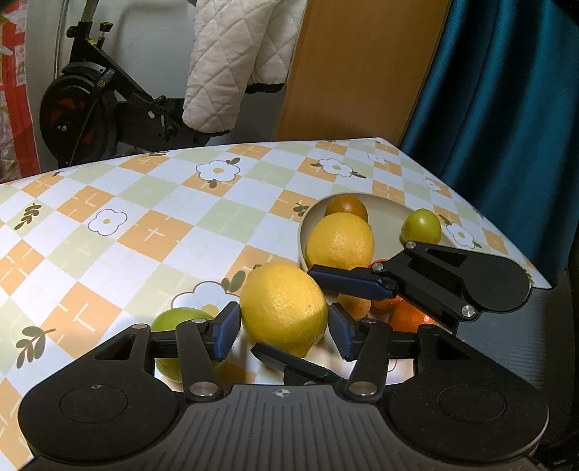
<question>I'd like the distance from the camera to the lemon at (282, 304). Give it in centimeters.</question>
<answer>14</answer>
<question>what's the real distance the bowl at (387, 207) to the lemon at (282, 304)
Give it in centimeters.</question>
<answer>22</answer>
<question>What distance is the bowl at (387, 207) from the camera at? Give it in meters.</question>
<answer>0.30</answer>
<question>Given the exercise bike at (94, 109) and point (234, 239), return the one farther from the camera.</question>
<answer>exercise bike at (94, 109)</answer>
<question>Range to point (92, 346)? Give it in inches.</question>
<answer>6</answer>
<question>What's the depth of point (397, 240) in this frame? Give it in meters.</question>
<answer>0.28</answer>
